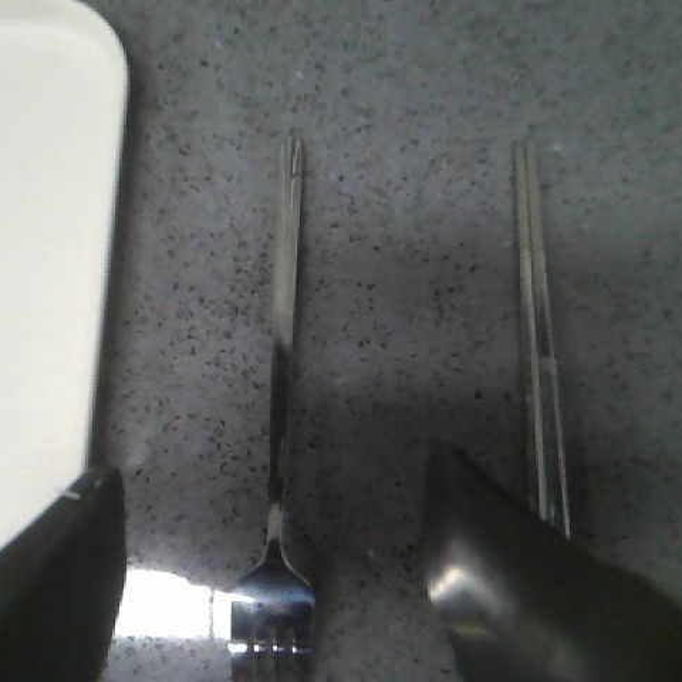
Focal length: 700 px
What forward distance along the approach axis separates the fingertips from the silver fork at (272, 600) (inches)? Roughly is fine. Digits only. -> 3
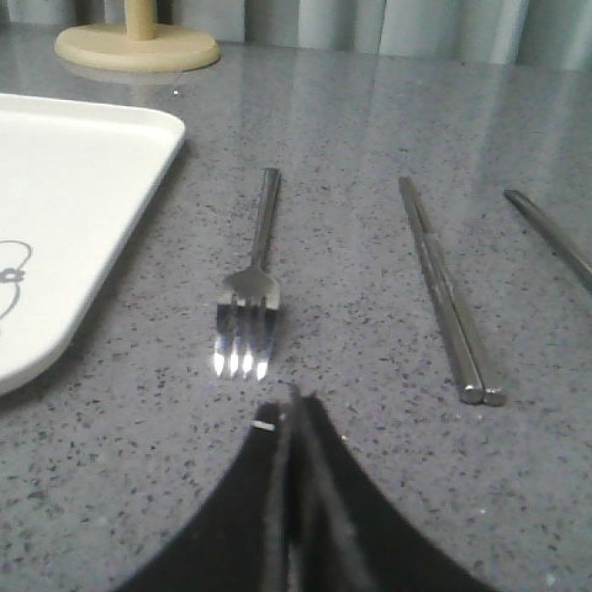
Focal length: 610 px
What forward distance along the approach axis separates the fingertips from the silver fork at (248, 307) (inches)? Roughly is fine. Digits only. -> 4
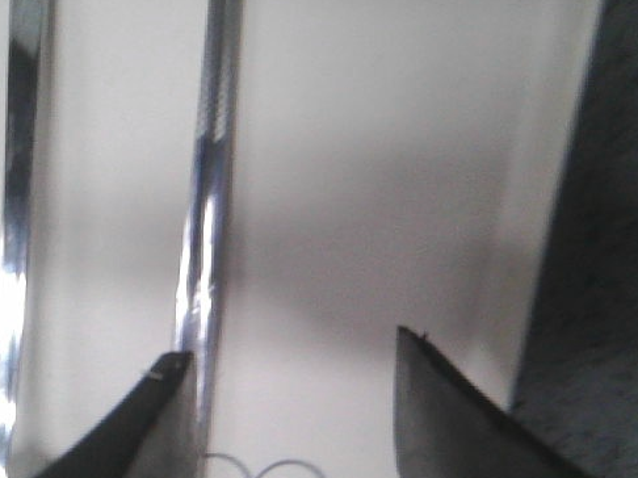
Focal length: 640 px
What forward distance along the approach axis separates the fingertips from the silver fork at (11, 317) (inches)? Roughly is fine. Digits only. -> 2
